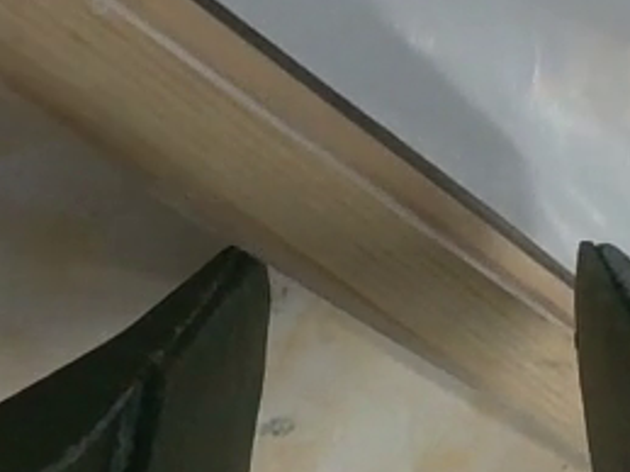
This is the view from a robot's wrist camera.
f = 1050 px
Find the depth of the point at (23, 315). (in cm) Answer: 14.5 cm
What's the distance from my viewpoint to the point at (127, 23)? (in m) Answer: 0.112 m
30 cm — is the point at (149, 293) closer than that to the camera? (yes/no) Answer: Yes
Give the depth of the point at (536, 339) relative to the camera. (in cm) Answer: 15.5 cm
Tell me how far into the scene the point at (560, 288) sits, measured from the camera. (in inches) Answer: 6.5 in
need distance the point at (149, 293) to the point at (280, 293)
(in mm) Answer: 20 mm
